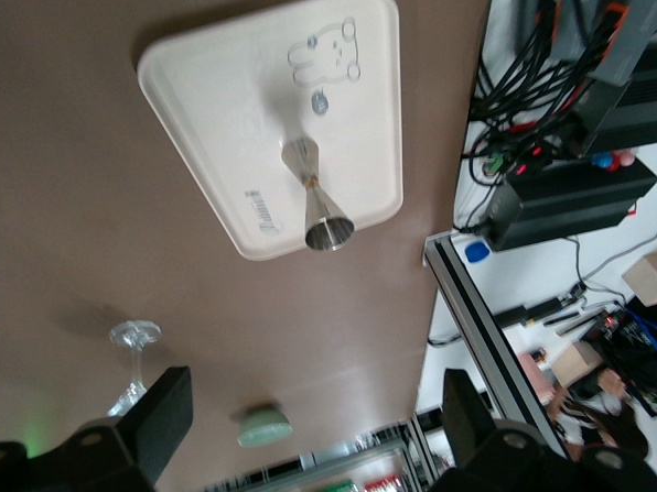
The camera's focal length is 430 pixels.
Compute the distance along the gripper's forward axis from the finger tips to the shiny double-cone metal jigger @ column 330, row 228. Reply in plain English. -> Along where the gripper points, the separation between its tips and the shiny double-cone metal jigger @ column 330, row 228 is 9.0 inches.
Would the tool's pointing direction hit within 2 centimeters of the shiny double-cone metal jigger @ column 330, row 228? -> no
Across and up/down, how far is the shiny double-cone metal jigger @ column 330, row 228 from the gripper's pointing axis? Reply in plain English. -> The sideways and vertical offset from the gripper's axis to the shiny double-cone metal jigger @ column 330, row 228 is 0.1 inches left and 1.8 inches up.
